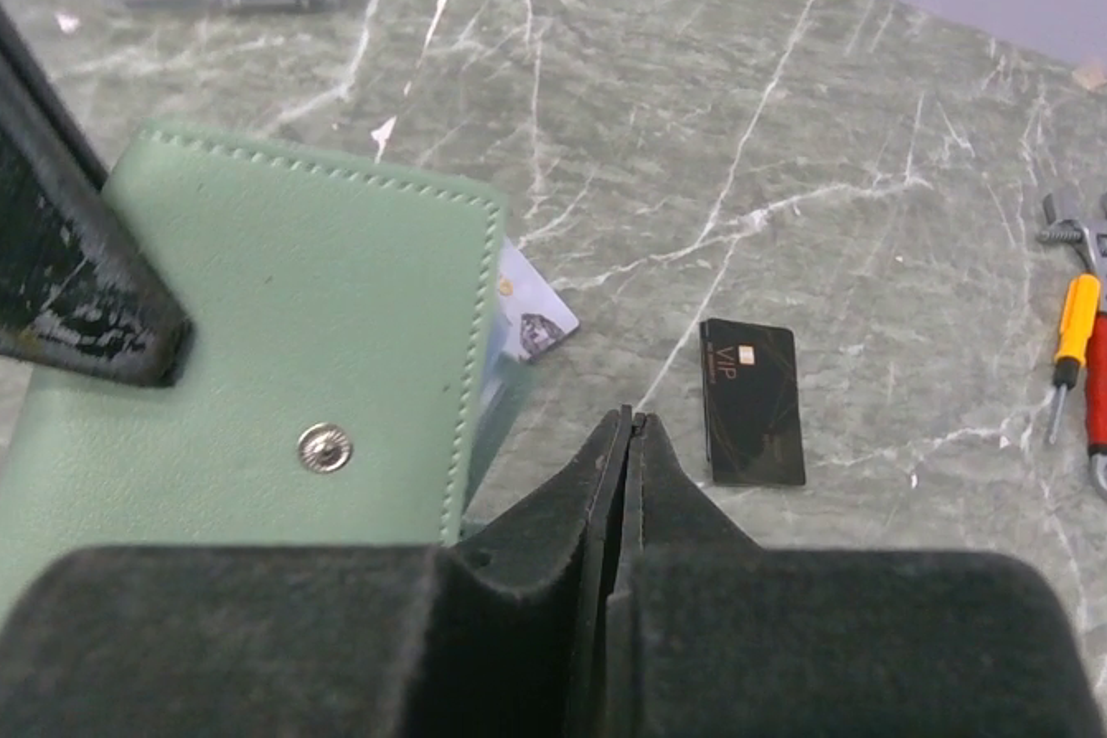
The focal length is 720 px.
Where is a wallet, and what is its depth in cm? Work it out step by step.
Location: (322, 251)
Endpoints: (23, 407), (465, 498)
Size in pixels = sqrt((465 - 23)^2 + (498 - 407)^2) = 451 px
Real size ≈ 7.1 cm
Distance from the camera = focal length * real size / size in pixels = 720 * 7.1 / 451 = 11.3 cm
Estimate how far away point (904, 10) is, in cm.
60.8
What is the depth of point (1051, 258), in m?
0.522
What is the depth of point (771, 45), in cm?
54.3
